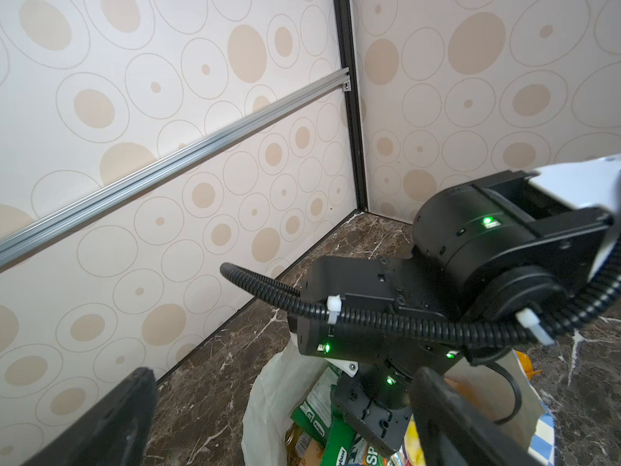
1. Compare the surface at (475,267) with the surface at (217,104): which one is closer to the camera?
The surface at (475,267) is nearer the lens.
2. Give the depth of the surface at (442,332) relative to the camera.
It's about 6.0 in away.
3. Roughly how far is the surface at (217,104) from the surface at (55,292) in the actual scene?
Just about 18.9 in.
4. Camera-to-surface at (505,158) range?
That's 26.4 in.
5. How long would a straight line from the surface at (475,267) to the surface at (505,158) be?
26.4 in or so.
